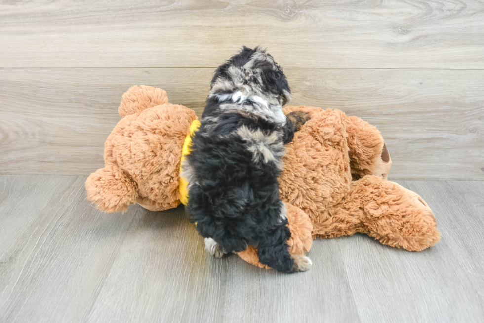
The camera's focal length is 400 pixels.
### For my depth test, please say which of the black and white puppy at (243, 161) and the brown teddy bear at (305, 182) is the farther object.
The brown teddy bear lies farther out.

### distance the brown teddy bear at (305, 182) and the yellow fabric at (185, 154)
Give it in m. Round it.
Looks like 0.17 m.

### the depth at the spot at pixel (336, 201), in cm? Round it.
58 cm.

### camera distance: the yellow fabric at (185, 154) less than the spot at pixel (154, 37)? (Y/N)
Y

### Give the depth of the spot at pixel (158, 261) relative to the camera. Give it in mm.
Roughly 558 mm.

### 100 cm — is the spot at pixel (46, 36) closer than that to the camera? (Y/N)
Y

